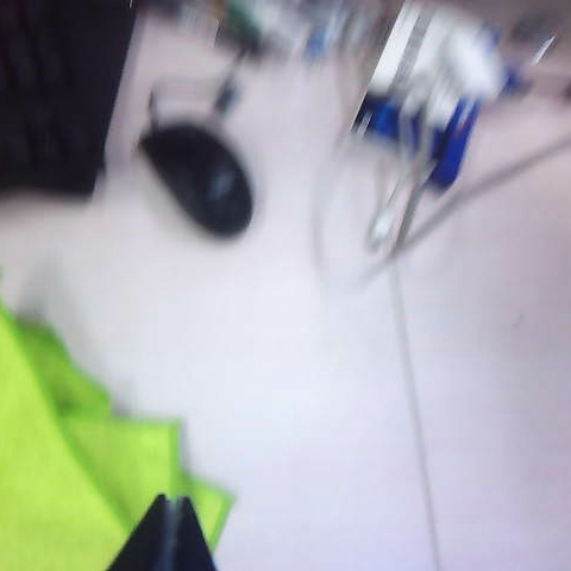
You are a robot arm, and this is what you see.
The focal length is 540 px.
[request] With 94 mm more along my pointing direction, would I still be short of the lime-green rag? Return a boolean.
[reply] true
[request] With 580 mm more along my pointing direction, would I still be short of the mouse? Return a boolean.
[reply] false
